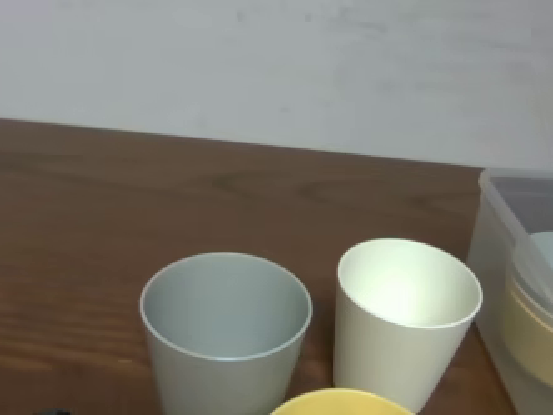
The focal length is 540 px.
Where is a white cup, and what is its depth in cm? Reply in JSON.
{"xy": [408, 289], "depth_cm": 32.1}
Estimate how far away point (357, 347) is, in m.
0.275
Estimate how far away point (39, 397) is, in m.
0.291
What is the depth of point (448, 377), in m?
0.345
